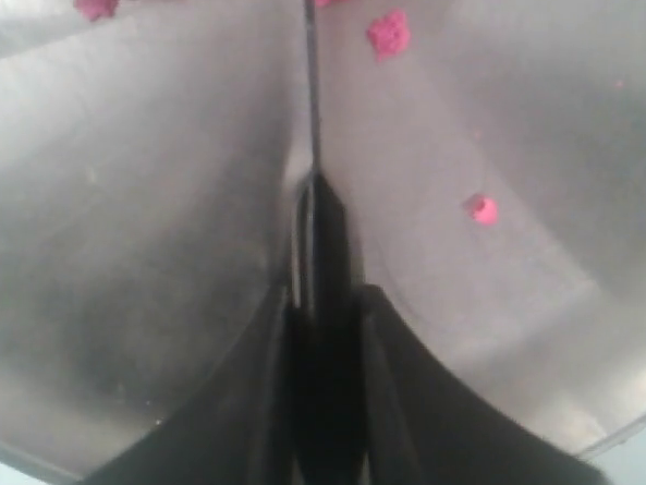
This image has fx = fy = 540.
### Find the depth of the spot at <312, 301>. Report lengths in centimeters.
11.1

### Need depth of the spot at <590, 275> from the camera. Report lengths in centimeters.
14.2

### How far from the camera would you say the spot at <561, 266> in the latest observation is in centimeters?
14.2

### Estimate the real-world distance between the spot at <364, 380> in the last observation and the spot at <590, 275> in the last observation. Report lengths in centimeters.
8.5

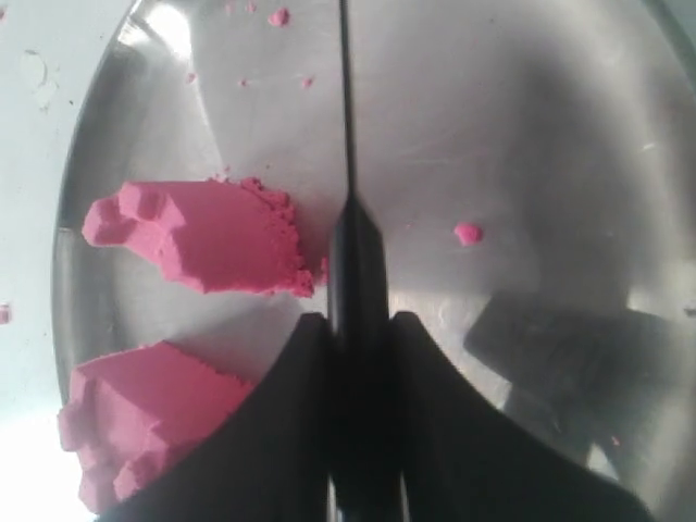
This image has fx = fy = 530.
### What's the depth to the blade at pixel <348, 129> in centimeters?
18.7

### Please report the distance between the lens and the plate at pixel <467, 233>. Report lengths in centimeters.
15.7

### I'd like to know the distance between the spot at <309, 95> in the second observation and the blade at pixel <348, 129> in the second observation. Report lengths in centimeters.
2.4

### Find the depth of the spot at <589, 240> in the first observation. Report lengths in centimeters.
14.1

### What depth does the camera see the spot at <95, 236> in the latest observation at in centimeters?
18.3

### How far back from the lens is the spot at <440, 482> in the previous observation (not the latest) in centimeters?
6.0

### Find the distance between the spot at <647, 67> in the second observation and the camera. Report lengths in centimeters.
13.2

